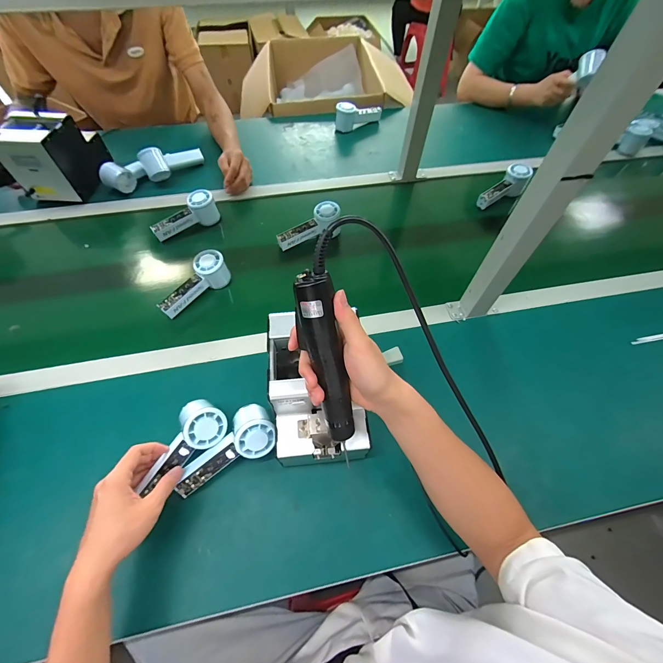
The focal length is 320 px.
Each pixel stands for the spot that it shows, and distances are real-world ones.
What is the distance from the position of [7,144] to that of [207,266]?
0.511 metres

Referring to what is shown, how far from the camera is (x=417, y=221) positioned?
94.8 centimetres

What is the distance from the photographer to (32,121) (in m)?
0.704

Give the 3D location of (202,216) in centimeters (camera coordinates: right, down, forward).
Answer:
(-29.6, -26.4, 73.1)

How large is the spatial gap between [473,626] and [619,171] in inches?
51.31

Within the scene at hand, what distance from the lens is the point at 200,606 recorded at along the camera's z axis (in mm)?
387

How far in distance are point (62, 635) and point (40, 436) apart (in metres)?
0.332

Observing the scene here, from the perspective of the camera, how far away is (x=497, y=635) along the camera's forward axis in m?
0.294

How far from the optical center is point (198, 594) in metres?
0.392

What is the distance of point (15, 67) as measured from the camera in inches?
33.14

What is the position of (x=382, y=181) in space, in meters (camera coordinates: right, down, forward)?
(0.138, -0.405, 0.855)

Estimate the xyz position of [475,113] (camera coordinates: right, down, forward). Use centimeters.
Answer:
(48.8, -74.1, 107.9)

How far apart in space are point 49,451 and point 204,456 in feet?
0.919

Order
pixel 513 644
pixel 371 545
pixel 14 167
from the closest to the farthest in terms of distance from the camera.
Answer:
pixel 513 644
pixel 371 545
pixel 14 167

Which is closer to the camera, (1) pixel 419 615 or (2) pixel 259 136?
(1) pixel 419 615

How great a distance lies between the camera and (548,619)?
0.276 metres

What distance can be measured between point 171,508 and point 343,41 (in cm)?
168.6

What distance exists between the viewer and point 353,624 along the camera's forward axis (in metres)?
0.463

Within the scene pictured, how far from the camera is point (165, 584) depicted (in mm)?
397

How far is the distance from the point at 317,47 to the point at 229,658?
6.052 ft

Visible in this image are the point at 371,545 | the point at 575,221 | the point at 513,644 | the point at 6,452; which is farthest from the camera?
the point at 575,221

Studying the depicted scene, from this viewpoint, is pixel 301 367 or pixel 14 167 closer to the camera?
pixel 301 367

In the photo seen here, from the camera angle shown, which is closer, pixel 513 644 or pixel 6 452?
pixel 513 644
